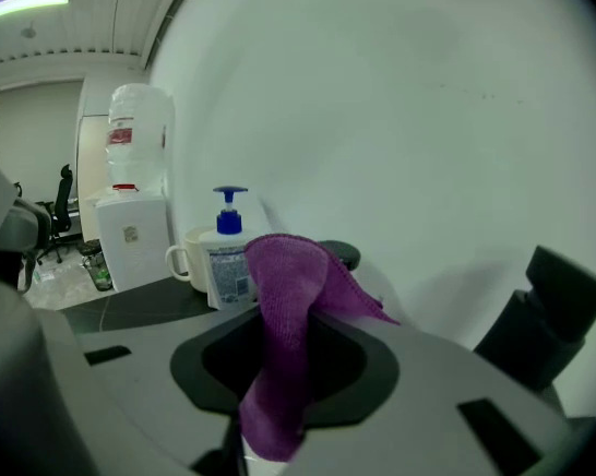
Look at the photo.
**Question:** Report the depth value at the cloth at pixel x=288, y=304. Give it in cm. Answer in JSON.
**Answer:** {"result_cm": 9.3}

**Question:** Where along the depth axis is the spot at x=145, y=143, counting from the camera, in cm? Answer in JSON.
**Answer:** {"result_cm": 45.2}

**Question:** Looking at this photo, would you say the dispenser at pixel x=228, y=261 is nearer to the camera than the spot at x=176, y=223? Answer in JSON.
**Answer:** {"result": true}

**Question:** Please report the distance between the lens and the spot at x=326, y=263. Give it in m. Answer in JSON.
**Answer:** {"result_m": 0.115}

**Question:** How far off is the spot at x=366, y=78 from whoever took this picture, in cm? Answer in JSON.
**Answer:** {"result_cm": 10.0}

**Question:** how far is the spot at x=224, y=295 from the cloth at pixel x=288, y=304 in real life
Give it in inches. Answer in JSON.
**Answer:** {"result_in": 5.9}

